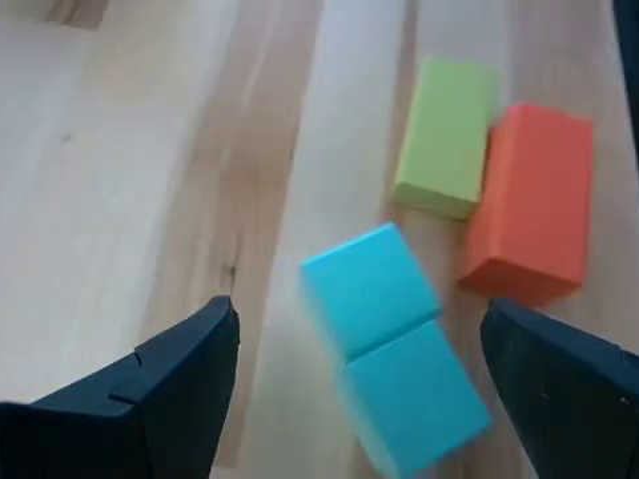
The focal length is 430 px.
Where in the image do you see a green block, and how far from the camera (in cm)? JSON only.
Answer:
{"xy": [447, 133], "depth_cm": 16.3}

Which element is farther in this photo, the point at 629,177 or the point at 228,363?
the point at 629,177

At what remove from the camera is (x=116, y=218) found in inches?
6.12

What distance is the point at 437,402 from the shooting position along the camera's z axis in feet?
0.36

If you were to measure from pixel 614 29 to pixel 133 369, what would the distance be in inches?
10.58

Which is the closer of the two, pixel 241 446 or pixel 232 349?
pixel 232 349

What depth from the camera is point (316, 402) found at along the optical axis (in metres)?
0.14

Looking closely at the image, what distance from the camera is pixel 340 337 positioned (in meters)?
0.12

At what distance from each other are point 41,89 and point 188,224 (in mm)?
85

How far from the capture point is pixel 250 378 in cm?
14.0

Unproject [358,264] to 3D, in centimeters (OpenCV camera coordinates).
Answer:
(1.1, 0.7, 12.6)

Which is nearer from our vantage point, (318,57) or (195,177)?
(195,177)

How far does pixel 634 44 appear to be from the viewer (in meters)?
0.22

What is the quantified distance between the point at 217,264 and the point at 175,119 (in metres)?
0.07

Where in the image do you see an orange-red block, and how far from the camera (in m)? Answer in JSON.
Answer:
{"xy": [530, 200], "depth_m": 0.139}

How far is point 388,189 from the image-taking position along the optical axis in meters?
0.17

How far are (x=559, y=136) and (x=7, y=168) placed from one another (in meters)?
0.20

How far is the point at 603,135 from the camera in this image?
0.19 m

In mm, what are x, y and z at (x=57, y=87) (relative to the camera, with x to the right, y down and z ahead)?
(-106, -62, 173)
